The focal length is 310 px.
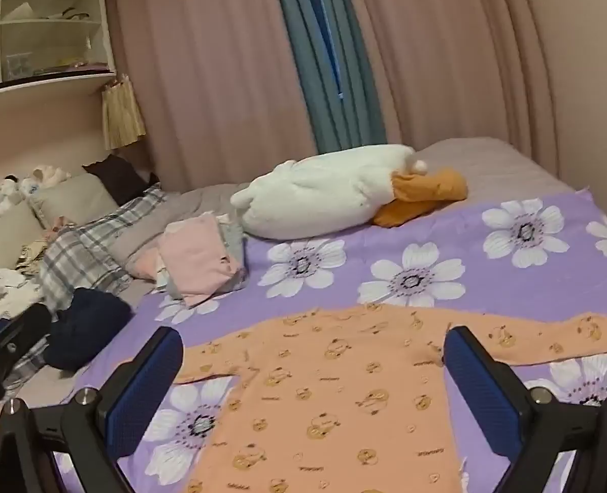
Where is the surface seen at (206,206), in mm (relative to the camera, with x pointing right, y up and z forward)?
(-463, 188, 1427)

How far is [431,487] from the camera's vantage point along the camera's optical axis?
0.256 meters

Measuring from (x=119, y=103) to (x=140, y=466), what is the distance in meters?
1.812

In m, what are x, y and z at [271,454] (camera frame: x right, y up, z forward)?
(-0.047, -0.288, 0.362)

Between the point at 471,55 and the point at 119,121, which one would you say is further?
the point at 119,121

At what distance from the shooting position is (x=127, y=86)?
54.91 inches

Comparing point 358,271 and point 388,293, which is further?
point 358,271

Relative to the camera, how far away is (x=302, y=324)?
616 millimetres

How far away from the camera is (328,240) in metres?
0.829

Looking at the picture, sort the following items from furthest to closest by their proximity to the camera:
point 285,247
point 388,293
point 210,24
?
point 210,24
point 285,247
point 388,293

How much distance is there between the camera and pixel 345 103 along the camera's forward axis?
136.1 centimetres

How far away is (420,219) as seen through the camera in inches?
29.66

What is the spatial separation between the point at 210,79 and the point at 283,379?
1553 mm

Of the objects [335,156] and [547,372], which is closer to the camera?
[547,372]

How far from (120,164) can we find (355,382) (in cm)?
173.8

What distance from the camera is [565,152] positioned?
109.3cm

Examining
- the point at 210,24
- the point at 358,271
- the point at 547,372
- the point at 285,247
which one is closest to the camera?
the point at 547,372

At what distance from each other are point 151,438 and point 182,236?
0.600 metres

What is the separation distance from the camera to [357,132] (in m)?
1.415

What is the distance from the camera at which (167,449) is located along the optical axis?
39.2 cm

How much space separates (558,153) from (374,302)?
139.9cm

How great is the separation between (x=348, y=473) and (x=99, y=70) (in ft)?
6.819

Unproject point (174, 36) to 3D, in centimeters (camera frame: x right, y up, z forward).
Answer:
(-74.5, 118.2, 136.0)
